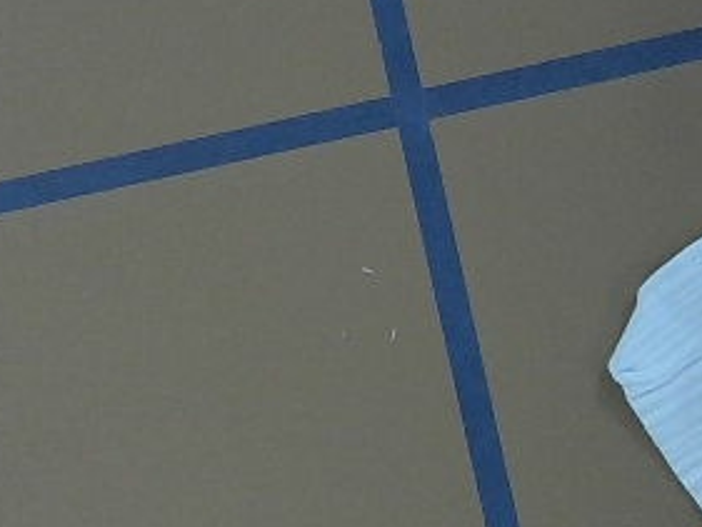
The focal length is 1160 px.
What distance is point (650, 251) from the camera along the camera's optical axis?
35.9 cm

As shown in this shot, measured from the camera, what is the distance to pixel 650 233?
0.359 m

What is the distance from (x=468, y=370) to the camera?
0.357 metres

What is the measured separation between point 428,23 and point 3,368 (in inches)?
6.71

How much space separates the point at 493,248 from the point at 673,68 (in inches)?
3.12

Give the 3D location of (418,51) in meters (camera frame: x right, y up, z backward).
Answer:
(0.021, 0.066, -0.363)

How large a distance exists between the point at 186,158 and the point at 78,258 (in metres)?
0.046

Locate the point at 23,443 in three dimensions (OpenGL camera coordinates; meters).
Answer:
(-0.101, -0.056, -0.362)

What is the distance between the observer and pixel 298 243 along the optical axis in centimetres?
36.1

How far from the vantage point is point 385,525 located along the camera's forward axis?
35.7cm

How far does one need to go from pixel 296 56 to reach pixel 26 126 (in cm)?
8.8

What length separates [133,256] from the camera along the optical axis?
36.3 centimetres

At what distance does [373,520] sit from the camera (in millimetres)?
357

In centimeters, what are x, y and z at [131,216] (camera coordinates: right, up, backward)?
(-6.9, 1.5, -36.3)

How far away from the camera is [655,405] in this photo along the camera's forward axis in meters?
0.352

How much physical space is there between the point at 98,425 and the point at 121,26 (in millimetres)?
125

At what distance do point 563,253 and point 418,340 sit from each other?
0.172 ft

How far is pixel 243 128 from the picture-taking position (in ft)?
1.192
